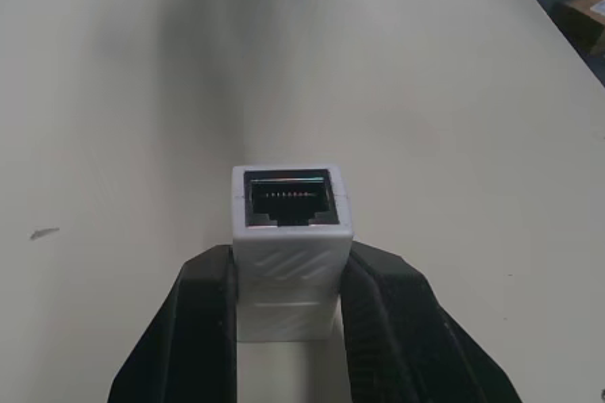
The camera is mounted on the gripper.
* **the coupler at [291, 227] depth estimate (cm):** 8.8
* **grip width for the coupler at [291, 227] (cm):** 1.9
